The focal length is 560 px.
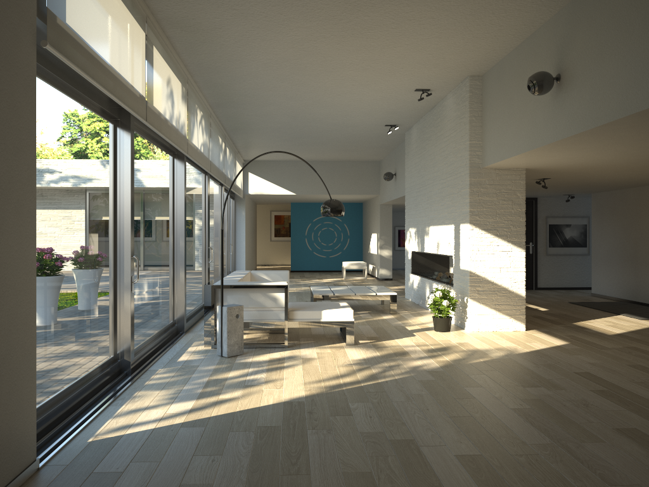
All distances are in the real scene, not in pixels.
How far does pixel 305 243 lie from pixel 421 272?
817 cm

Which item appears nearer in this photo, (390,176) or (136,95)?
(136,95)

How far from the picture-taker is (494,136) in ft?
20.7

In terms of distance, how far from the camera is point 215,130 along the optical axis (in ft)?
29.7

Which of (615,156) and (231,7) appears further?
(615,156)

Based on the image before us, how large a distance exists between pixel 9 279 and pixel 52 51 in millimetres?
1189

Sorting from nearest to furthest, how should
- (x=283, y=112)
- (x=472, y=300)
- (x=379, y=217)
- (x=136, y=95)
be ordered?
(x=136, y=95), (x=472, y=300), (x=283, y=112), (x=379, y=217)

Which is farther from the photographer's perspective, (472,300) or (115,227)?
(472,300)

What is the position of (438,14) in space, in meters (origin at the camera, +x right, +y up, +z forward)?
(0.98, 1.91, 4.86)

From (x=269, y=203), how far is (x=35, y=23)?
604 inches

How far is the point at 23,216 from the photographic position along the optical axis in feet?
8.54

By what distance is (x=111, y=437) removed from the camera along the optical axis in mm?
3183

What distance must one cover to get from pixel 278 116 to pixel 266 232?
12.7 metres

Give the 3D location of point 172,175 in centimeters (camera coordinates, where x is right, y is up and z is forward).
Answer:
(-176, 70, 648)

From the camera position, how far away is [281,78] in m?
6.83

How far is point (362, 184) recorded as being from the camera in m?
14.4

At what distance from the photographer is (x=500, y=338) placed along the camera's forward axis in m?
6.23

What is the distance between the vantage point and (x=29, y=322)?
2.66 m

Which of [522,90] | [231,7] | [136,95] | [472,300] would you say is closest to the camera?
[136,95]

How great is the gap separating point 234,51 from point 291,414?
3850 mm

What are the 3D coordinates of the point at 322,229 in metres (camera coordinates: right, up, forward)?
(-0.05, 0.20, 17.76)

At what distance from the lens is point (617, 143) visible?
16.2 ft

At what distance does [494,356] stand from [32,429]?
4.02 meters
